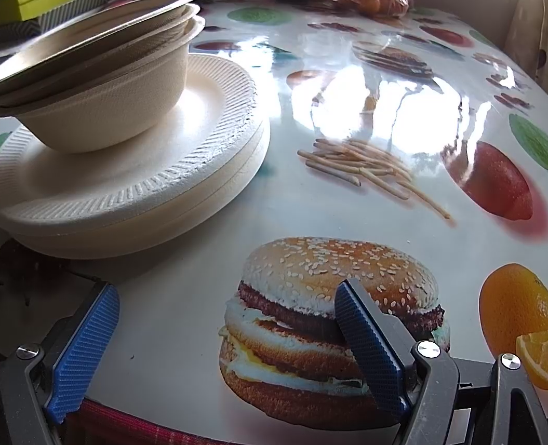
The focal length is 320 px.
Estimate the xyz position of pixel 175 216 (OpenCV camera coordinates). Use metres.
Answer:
(-0.037, -0.002, 0.119)

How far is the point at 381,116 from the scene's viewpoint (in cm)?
21.9

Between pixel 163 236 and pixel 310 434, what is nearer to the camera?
pixel 310 434

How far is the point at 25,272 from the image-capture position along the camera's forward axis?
119 mm

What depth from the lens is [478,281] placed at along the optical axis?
0.448 ft

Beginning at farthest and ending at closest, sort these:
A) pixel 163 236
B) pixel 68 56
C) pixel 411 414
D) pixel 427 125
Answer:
pixel 427 125 > pixel 163 236 > pixel 68 56 > pixel 411 414

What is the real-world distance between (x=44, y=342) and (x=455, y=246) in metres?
0.179

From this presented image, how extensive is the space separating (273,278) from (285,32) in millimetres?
311

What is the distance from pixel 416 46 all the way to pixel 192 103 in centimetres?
34.0

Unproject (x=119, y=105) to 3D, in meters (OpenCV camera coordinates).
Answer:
(-0.066, -0.050, 0.120)

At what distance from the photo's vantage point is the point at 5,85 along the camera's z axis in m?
0.086

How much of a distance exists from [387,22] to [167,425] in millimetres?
550

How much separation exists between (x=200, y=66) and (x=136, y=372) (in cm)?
18.6

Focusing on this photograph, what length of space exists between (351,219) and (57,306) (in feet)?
0.469

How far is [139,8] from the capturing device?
167 millimetres

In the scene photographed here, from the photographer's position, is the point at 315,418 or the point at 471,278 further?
the point at 471,278

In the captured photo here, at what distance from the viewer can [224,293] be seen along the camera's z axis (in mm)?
126

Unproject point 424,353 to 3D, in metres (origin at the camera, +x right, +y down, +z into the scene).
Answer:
(0.041, 0.035, 0.075)

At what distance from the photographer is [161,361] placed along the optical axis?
106 millimetres

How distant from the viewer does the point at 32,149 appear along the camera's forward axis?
0.513 feet

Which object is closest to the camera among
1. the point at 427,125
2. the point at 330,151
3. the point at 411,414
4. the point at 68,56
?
the point at 411,414

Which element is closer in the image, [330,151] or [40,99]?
[40,99]

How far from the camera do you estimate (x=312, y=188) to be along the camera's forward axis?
0.547ft
